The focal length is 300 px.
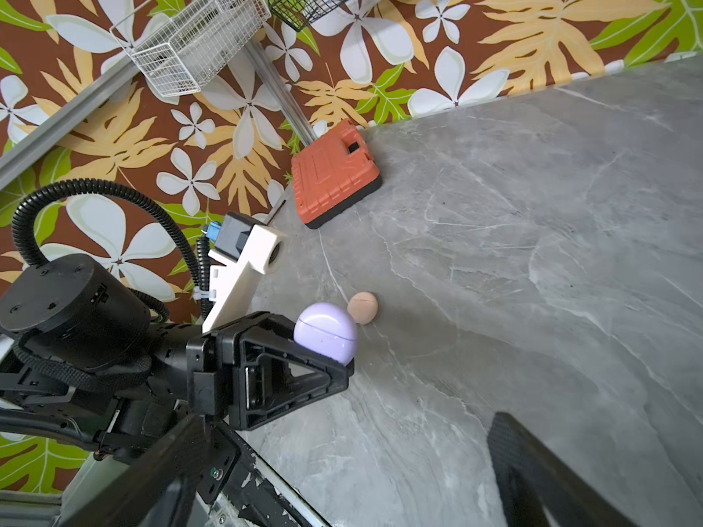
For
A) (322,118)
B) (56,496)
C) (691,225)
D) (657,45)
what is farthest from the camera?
(322,118)

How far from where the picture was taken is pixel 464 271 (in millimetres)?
420

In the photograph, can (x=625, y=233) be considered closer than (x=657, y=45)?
Yes

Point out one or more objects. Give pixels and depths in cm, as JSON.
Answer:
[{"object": "closed pale pink case", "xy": [363, 308], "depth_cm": 44.6}]

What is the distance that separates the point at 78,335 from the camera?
18.6cm

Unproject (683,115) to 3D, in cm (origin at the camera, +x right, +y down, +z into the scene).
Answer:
(42.5, -17.7, 39.4)

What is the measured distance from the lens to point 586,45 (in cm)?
50.6

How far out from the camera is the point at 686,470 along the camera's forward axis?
23.4 cm

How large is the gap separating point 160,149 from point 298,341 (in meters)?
0.655

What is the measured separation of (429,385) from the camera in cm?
35.9

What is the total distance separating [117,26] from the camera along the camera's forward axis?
0.568 m

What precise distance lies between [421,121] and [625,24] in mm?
341

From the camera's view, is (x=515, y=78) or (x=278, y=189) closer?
(x=515, y=78)

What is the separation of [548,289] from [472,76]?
472 millimetres

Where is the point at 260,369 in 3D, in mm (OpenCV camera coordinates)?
(-66, 72, 213)

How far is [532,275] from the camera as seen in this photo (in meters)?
0.372

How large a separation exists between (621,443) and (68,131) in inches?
33.73

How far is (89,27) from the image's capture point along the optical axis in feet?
1.759
